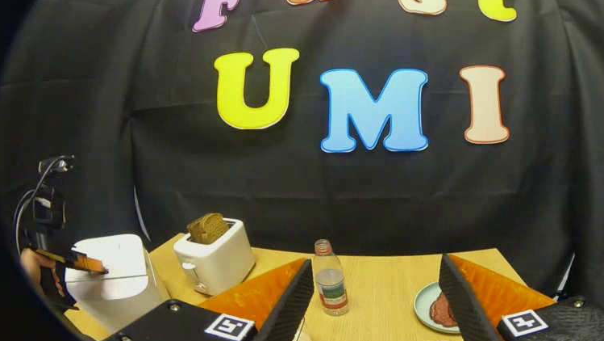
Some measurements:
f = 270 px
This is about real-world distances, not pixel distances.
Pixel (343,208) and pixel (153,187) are 793mm apart.
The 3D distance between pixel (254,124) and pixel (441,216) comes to 710mm.
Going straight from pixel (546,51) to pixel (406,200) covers 863mm.
